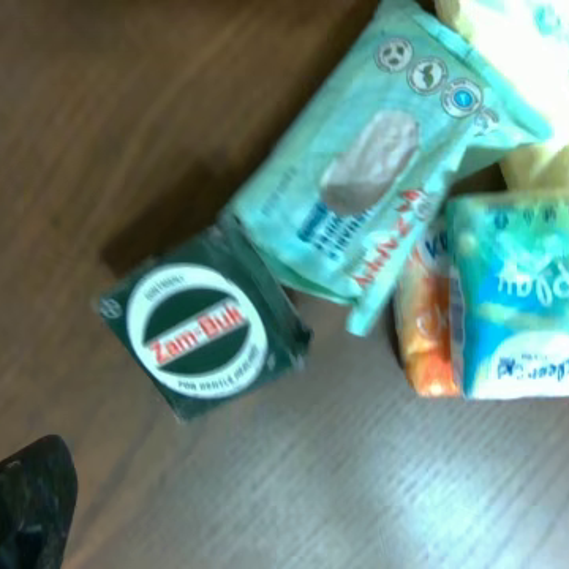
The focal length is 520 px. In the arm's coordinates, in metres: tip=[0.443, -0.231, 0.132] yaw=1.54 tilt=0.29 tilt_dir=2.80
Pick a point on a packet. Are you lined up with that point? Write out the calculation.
Packet: pixel (413, 108)
Spot straight below the gripper: (297, 323)
Offset right in the image ≈ 0.045 m
Offset up in the image ≈ 0.086 m
Image right, in the arm's axes = (cos(yaw), sin(yaw)) = (cos(1.54), sin(1.54)) = (0.031, 1.000)
Image up, in the arm's axes = (-sin(yaw), cos(yaw)) = (-1.000, 0.031)
Move = offset right × image right + offset up × image up = 0.045 × (0.031, 1.000) + 0.086 × (-1.000, 0.031) = (-0.085, 0.048) m
New position = tip + move = (0.443, -0.231) + (-0.085, 0.048) = (0.358, -0.183) m
Distance to move = √((-0.085)² + 0.048²) = 0.098 m
Lined up (within 0.02 m)? 0.098 ≥ 0.02, so no
